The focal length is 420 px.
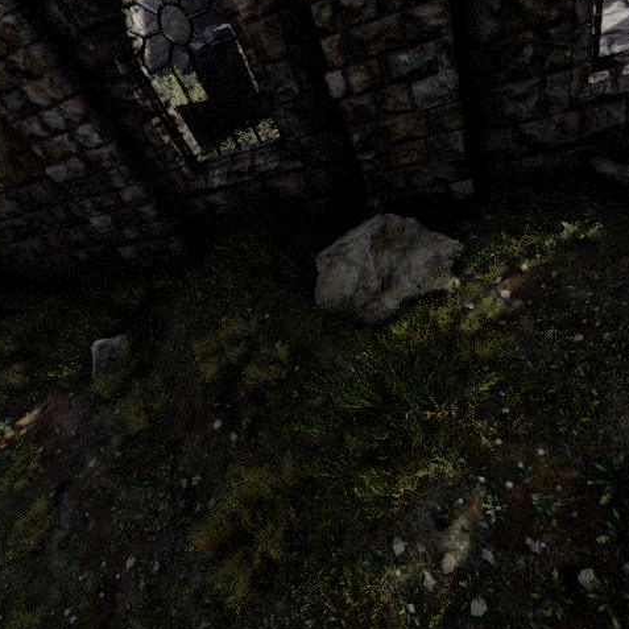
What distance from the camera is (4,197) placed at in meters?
7.56

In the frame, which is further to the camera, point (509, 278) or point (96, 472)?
point (96, 472)

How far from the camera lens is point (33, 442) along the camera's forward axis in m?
6.31

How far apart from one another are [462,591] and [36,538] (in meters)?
5.00

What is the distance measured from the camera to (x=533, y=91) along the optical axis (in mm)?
4564

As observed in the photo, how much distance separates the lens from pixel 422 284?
475cm

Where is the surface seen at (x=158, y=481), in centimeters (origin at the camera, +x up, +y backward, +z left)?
(-199, -518, 185)

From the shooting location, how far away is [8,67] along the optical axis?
528 cm

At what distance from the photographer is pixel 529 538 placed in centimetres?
304

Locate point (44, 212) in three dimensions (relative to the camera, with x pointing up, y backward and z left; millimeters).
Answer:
(1855, -7677, 4889)

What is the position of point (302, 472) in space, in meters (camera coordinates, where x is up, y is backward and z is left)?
(-1.47, -4.00, 0.10)

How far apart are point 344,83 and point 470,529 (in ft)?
14.7

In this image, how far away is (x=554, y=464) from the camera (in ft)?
10.6

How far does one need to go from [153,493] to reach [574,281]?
17.2ft

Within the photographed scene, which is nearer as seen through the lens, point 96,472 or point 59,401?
point 96,472

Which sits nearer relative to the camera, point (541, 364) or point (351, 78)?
point (541, 364)

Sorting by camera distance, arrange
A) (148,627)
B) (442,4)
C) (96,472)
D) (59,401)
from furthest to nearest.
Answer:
(59,401) → (96,472) → (148,627) → (442,4)

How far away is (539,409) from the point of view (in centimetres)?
354

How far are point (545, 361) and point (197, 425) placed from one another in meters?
3.89

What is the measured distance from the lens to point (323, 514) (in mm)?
3679

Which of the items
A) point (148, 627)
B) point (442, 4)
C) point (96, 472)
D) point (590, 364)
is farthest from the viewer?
point (96, 472)

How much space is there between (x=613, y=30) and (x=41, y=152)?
9.79 m

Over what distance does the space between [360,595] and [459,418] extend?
160cm
